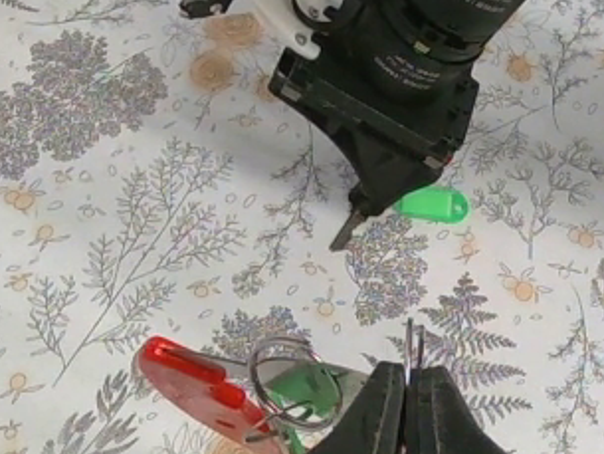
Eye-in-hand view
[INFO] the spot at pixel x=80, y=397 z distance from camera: 43.0 cm
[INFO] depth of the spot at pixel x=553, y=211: 48.5 cm
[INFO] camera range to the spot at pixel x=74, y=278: 45.9 cm
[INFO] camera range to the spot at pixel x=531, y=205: 48.7 cm
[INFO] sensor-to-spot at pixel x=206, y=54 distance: 52.9 cm
